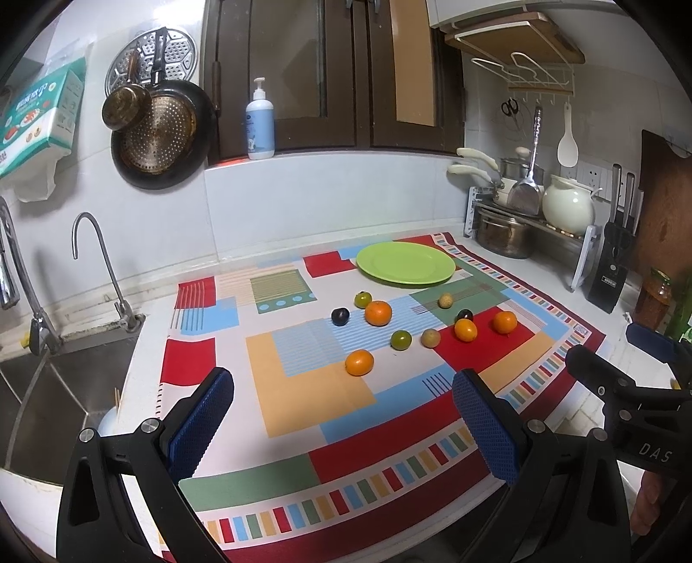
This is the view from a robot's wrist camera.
Report the point-to-point distance between the spot at pixel <271, 82> and the colourful patchwork mat located at <312, 399>. 64.9 centimetres.
closer to camera: the empty green plate located at <405, 262> or the colourful patchwork mat located at <312, 399>? The colourful patchwork mat.
What's the distance to the spot at pixel <354, 123> from the camera position? 57.1 centimetres.
How far apart, point to point, are the spot at pixel <406, 188> and the empty green plate located at <405, 262>? 21.0 centimetres.
Which of these two is further from the camera: the spot at pixel <241, 234>, the spot at pixel <236, 362>? The spot at pixel <241, 234>.
